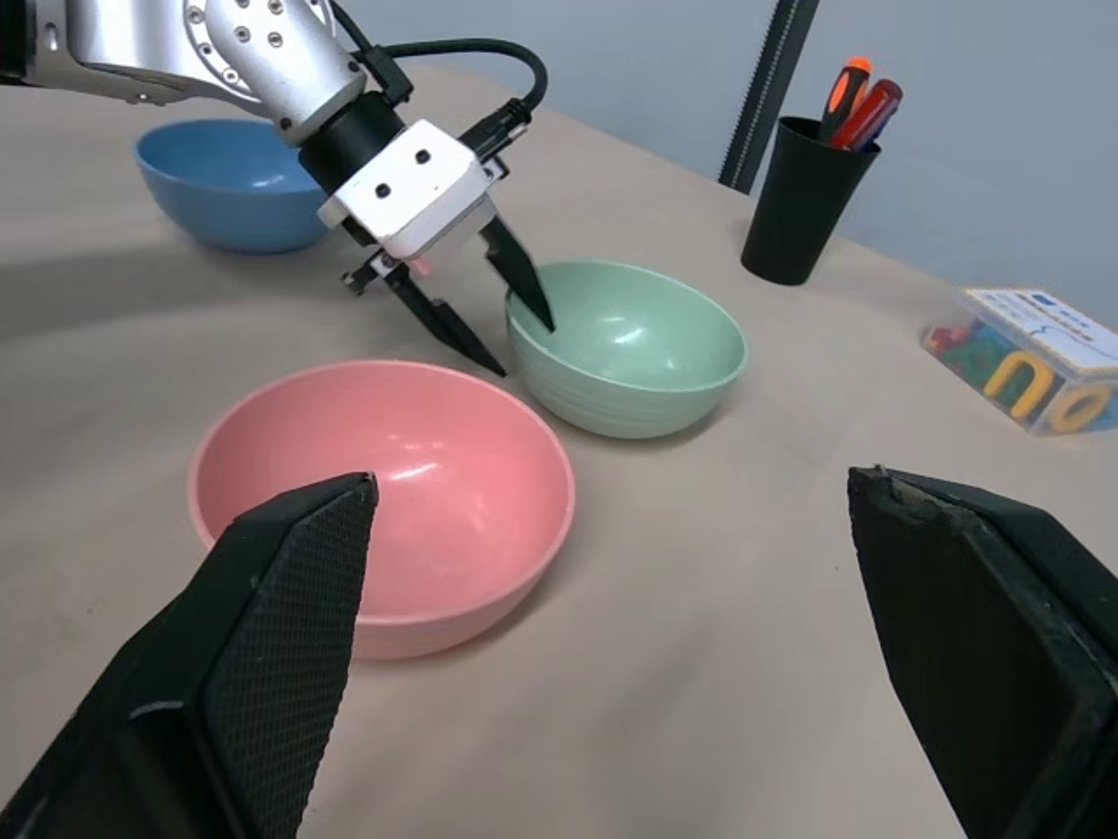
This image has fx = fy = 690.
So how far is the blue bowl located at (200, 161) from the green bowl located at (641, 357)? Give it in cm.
32.4 cm

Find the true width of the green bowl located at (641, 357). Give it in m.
0.119 m

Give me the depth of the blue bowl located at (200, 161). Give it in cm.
45.9 cm

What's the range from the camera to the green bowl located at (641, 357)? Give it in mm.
413 mm

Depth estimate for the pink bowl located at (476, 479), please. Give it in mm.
299 mm

